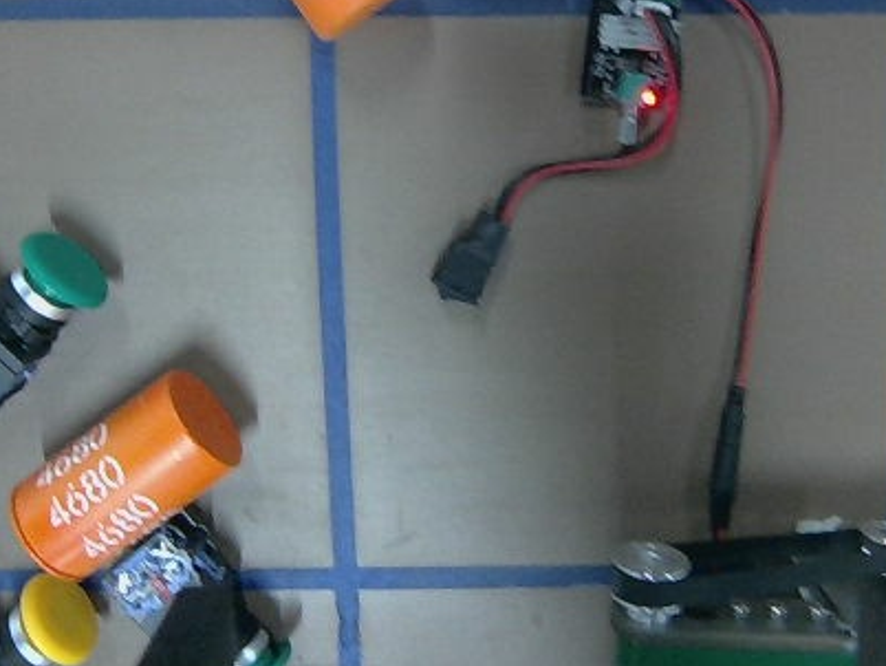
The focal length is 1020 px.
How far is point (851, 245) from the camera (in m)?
0.425
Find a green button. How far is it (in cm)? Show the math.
Location: (62, 270)
Endpoints: (23, 244), (104, 298)
Size in pixels = √((104 − 23)² + (298 − 244)²) = 97 px
Actual size ≈ 3.6 cm
Distance from the camera = focal length × actual size / size in pixels = 1020 × 3.6 / 97 = 37.9 cm
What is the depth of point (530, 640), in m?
0.447
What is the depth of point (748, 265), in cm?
42.5
